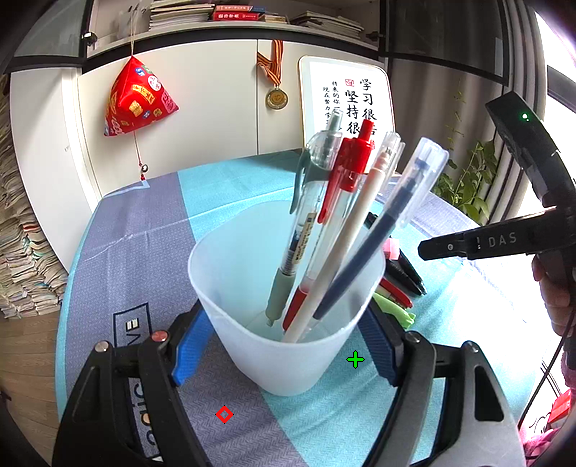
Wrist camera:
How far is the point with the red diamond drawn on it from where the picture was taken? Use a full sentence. The photo places the point with the red diamond drawn on it at a depth of 3.8 inches.
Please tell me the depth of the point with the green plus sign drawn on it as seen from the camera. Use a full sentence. The camera depth at the point with the green plus sign drawn on it is 5.2 inches.
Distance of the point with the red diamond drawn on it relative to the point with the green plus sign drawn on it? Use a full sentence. The point with the green plus sign drawn on it and the point with the red diamond drawn on it are 3.8 inches apart.
